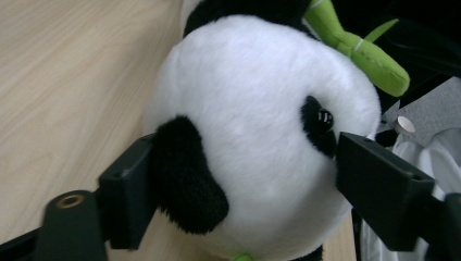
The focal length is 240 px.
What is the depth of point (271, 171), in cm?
10.5
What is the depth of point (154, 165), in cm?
8.5
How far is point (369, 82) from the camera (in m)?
0.116
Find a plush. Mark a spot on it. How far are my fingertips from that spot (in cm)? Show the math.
Where the fingertips would meet: pixel (250, 146), depth ≈ 11.4 cm
Plush: pixel (260, 92), depth ≈ 10.6 cm
Ahead = object depth - fingertip depth = 10.6 - 11.4 = -0.8 cm
Right of the fingertips ≈ 0.4 cm
Down from the fingertips ≈ -2.4 cm
Total distance = √(ahead² + right² + down²) = √((-0.8)² + 0.4² + (-2.4)²) = 2.6 cm
